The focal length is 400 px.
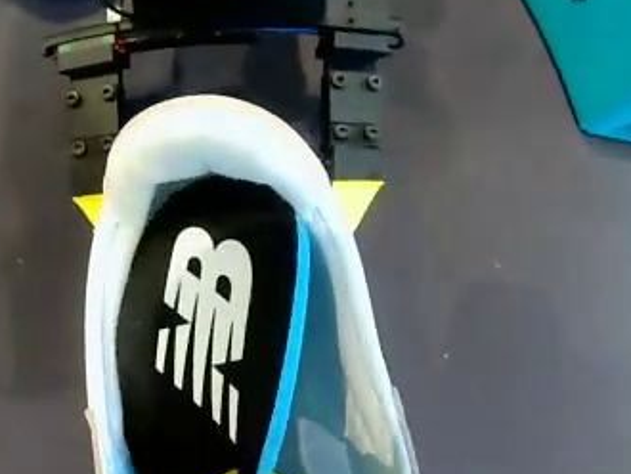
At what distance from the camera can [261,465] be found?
0.089m

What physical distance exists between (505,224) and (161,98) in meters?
0.202

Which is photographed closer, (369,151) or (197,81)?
(369,151)

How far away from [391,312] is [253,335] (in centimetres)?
11.5

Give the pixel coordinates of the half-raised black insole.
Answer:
(195, 333)

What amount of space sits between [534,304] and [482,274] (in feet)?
0.133

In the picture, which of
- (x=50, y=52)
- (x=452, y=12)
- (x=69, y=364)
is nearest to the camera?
(x=50, y=52)

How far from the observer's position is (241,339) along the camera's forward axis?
9.8 cm

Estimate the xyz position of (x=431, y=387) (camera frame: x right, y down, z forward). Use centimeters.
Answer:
(6.3, 7.5, 19.4)

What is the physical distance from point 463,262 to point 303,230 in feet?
0.443

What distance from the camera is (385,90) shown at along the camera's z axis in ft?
0.719

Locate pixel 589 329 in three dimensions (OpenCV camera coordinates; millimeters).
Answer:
(181, 47, 214)

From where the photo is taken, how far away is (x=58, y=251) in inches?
7.19

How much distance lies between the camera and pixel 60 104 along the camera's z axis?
0.197 meters

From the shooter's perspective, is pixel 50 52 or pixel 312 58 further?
pixel 312 58

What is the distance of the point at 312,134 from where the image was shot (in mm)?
209

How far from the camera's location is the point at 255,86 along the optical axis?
210 mm

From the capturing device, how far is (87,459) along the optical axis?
16.4 cm
